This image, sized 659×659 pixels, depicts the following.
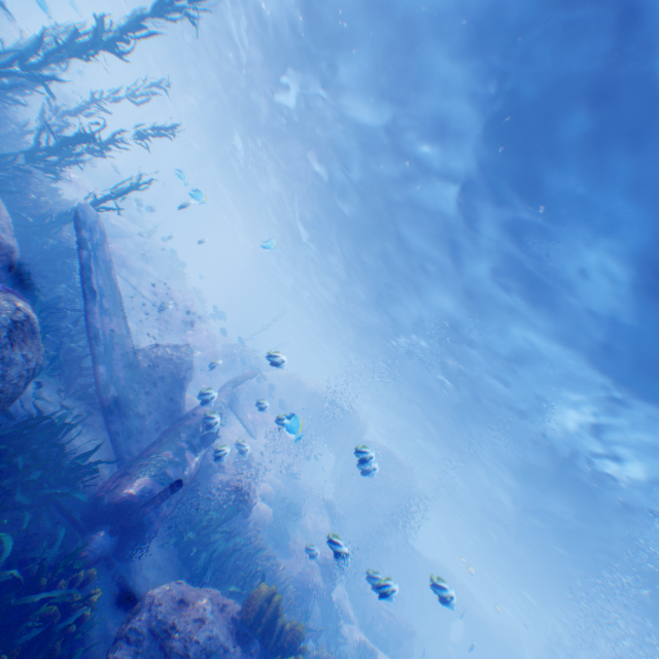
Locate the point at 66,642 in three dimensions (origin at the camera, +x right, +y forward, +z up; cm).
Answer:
(-339, 424, -402)

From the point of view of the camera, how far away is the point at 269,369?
3058 cm

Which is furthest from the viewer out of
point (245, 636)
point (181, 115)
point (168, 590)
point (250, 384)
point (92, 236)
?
point (181, 115)

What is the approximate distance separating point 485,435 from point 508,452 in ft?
5.01

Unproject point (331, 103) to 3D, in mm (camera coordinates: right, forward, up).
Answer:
(69, 14695, 10080)

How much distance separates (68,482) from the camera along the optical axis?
5.65 metres

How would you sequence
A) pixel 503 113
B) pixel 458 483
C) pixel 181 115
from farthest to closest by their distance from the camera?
1. pixel 181 115
2. pixel 458 483
3. pixel 503 113

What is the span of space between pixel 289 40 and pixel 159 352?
14.7 metres

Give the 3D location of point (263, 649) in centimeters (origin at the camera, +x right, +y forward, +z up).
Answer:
(-120, 595, -578)

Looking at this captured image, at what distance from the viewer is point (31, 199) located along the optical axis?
9594mm

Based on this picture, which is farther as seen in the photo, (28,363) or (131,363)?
(131,363)

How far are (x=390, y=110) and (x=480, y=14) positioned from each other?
4.31 meters

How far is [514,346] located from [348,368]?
29.0m

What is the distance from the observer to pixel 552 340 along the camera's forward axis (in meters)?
11.7

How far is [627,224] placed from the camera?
25.7 feet

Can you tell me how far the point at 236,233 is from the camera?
184ft

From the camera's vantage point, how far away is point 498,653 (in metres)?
32.3

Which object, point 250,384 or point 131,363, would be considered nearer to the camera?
point 131,363

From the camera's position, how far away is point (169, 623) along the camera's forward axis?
4828 millimetres

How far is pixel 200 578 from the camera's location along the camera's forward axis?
22.2ft

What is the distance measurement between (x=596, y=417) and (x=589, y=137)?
31.5 feet

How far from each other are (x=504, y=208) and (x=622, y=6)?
4.83 metres

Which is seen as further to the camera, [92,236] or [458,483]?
[458,483]
